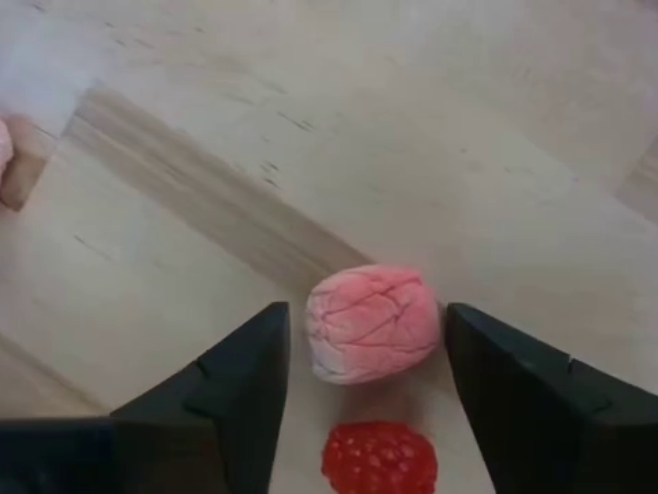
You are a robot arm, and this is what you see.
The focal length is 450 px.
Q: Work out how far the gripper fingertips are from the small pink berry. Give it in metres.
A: The gap is 0.008 m.
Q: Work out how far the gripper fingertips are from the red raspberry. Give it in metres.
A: The gap is 0.031 m.
